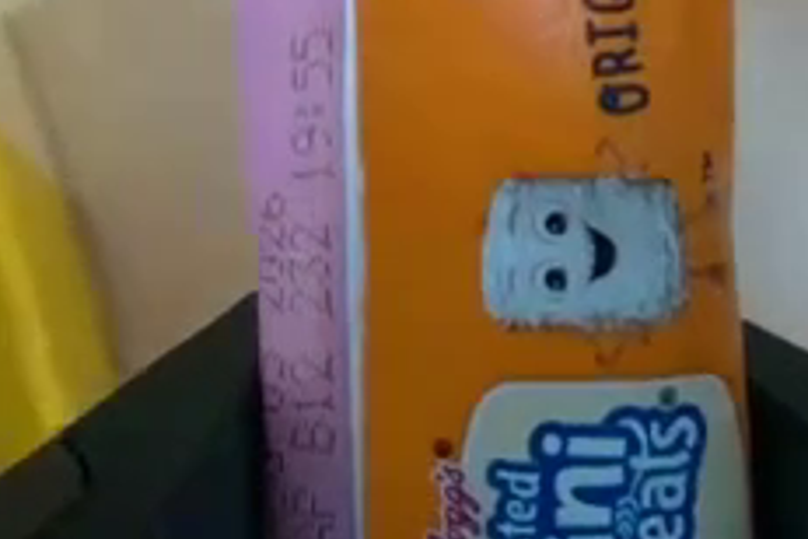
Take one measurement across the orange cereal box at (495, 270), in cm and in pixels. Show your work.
Real span: about 3.4 cm
Endpoints: (261, 280), (729, 261)
Span in the image = sqrt((729 - 261)^2 + (280 - 261)^2) = 468 px
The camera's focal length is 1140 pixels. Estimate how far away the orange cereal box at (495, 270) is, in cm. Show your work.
Depth = focal length * real span / span in the image = 1140 * 3.4 / 468 = 8.3 cm
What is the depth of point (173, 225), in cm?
24.5
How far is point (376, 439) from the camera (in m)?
0.081
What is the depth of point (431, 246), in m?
0.080
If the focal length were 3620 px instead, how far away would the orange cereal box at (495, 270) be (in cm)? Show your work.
Depth = focal length * real span / span in the image = 3620 * 3.4 / 468 = 26.3 cm
